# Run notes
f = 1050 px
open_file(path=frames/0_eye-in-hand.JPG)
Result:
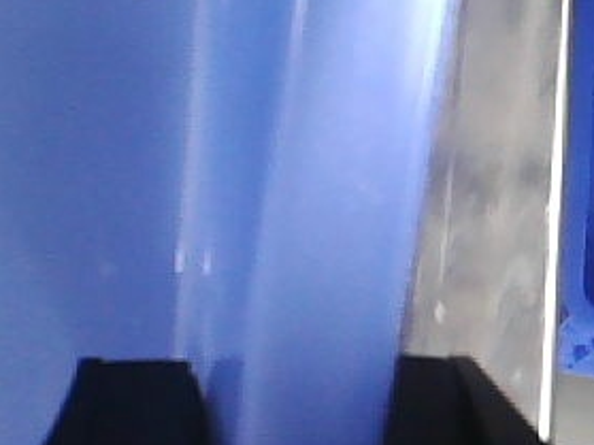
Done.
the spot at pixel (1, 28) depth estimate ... 21.0 cm.
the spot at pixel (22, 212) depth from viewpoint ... 20.4 cm.
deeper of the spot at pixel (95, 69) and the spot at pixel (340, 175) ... The spot at pixel (95, 69).
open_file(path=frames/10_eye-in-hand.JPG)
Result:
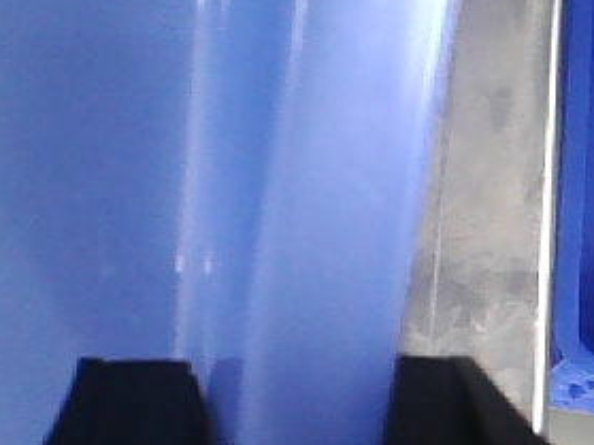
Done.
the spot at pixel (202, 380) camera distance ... 10.8 cm.
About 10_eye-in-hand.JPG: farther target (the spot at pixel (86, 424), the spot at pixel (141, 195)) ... The spot at pixel (141, 195).
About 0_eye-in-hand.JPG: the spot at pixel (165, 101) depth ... 20.6 cm.
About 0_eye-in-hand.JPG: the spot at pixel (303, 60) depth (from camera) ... 9.7 cm.
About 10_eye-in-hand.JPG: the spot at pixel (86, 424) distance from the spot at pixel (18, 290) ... 11.2 cm.
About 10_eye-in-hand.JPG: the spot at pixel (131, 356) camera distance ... 20.4 cm.
